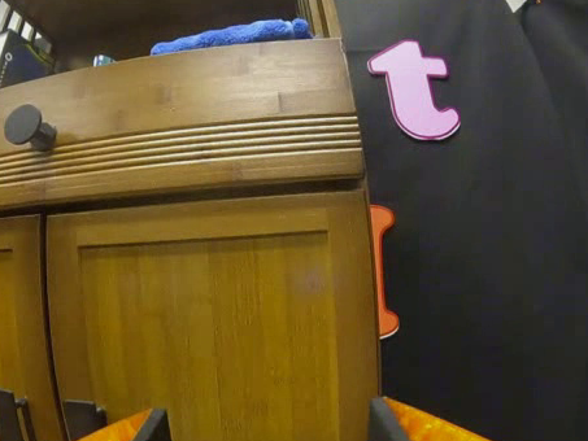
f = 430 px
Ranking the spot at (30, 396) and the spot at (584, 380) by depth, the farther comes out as the spot at (584, 380).
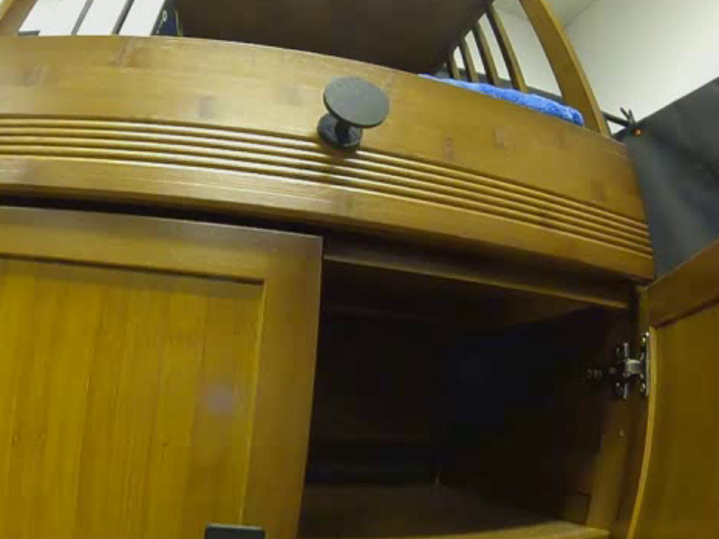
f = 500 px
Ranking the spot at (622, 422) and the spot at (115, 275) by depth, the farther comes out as the spot at (622, 422).
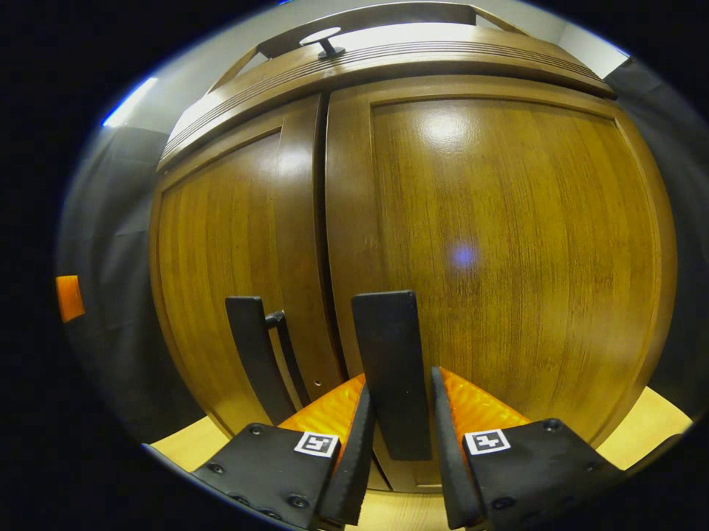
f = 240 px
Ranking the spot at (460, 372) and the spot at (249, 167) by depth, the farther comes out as the spot at (249, 167).
